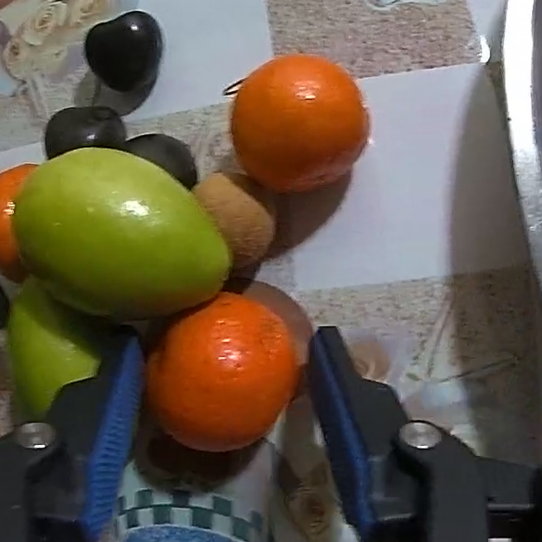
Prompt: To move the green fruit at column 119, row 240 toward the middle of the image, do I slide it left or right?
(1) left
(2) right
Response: (2)

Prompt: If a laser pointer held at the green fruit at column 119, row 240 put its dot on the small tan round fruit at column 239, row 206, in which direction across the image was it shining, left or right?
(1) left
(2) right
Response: (2)

